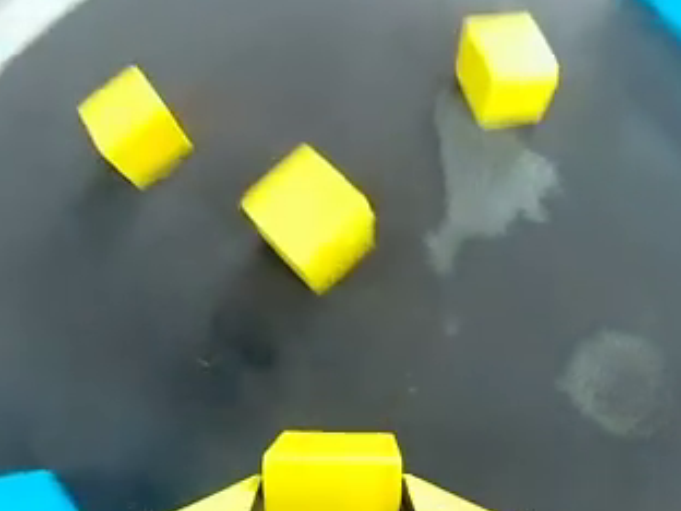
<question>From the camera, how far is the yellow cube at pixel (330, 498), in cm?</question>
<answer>10.6 cm</answer>
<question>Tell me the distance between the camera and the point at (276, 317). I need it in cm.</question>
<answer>16.7 cm</answer>
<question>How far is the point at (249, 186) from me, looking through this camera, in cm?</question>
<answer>18.2 cm</answer>
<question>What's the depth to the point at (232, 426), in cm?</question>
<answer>15.7 cm</answer>
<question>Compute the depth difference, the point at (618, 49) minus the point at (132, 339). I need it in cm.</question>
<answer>3.1 cm</answer>
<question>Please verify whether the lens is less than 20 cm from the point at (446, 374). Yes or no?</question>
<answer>yes</answer>
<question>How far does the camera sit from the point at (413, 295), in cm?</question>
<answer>16.7 cm</answer>
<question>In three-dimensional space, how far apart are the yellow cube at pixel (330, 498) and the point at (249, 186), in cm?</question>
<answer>12.3 cm</answer>
